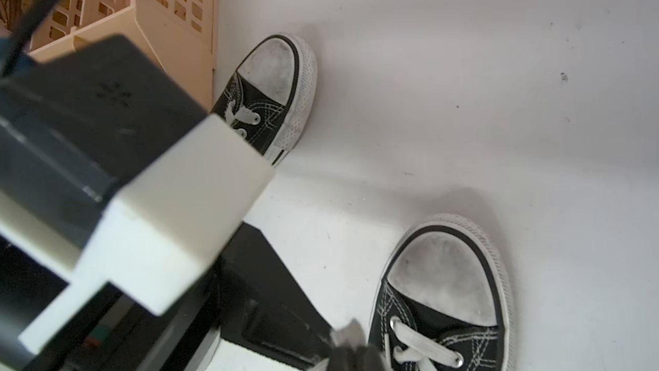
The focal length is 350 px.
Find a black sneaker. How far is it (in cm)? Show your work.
Location: (267, 99)
Edge pixels: (241, 63), (306, 118)
Span in pixels = sqrt((306 - 241)^2 + (118 - 63)^2) = 85 px
Physical span: about 7.6 cm
Distance = focal length * physical span / span in pixels = 350 * 7.6 / 85 = 31.3 cm
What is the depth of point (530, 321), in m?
0.22
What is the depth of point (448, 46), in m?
0.28
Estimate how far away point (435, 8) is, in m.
0.29
